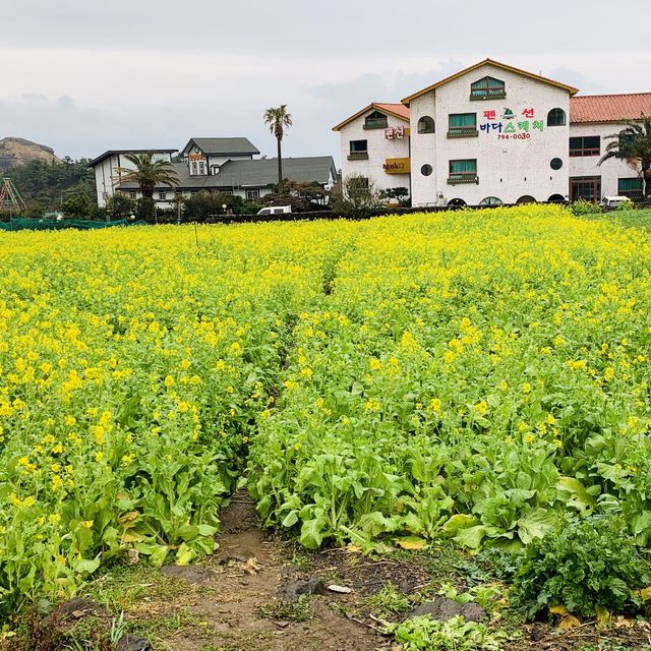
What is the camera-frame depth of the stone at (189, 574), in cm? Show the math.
Opposite edges: (161, 569), (211, 576)
Real span across the view ≈ 35.2 cm
Span in pixels = sqrt((211 - 161)^2 + (576 - 569)^2) = 50 px
Focal length ≈ 830 px
Depth = focal length * real span / span in pixels = 830 * 35.2 / 50 = 584.3 cm
